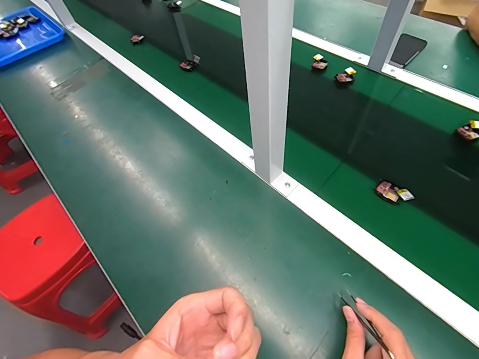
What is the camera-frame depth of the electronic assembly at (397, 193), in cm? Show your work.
Edge pixels: (377, 184), (413, 199)
True size parallel to the image plane ≈ 7.1 cm
Size in pixels = √((413 − 377)² + (199 − 184)²) = 39 px
Focal length ≈ 260 px
Depth = focal length × true size / size in pixels = 260 × 7.1 / 39 = 47.3 cm
